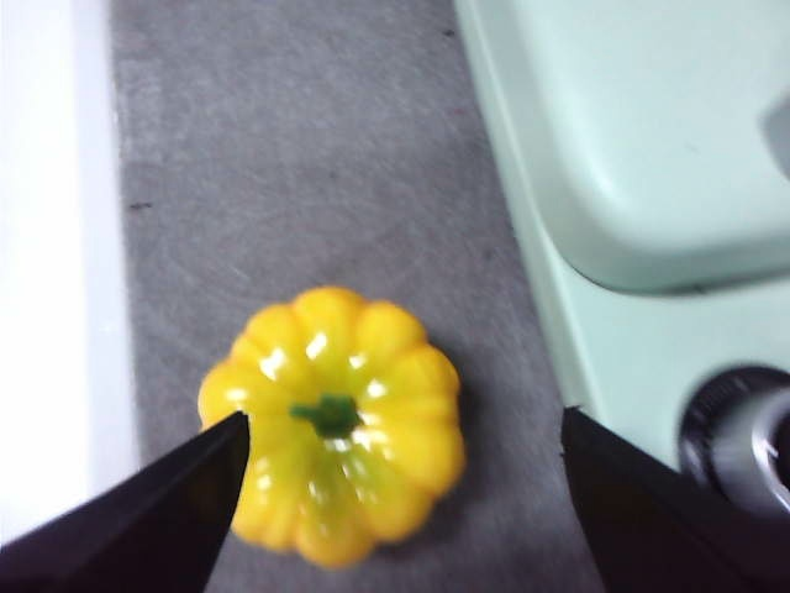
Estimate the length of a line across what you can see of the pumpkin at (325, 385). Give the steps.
Real span ≈ 7.5 cm
Opposite edges: (300, 296), (373, 547)
Span in pixels = √((373 − 300)² + (547 − 296)²) = 261 px
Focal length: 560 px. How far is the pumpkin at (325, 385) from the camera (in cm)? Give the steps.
Depth = focal length × real span ÷ span in pixels = 560 × 7.5 ÷ 261 = 16.1 cm
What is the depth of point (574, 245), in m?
0.158
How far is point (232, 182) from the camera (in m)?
0.234
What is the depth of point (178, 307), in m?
0.217
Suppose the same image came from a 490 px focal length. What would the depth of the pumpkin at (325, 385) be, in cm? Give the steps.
Depth = focal length × real span ÷ span in pixels = 490 × 7.5 ÷ 261 = 14.1 cm
